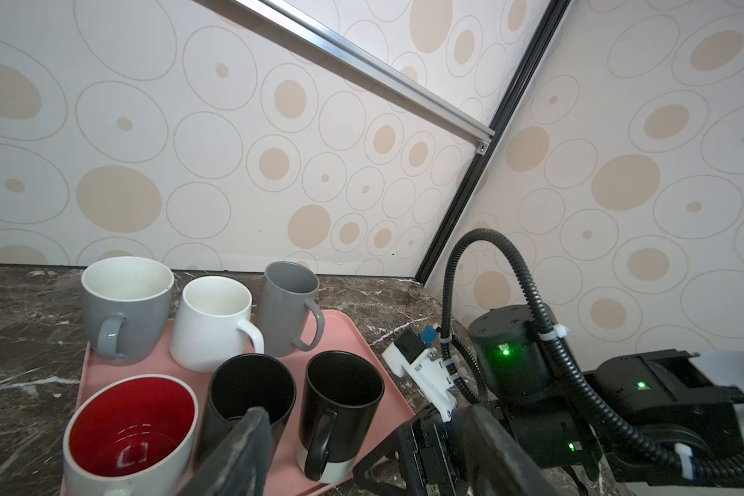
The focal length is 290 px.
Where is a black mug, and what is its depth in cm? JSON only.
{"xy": [344, 381], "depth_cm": 36.3}
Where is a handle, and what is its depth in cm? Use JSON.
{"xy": [318, 450], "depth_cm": 26.1}
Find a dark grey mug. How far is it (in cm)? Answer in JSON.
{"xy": [280, 300], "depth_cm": 40.0}
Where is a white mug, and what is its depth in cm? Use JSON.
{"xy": [214, 327], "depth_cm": 34.9}
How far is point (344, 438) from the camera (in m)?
0.289
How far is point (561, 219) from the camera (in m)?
0.667
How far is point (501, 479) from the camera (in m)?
0.070
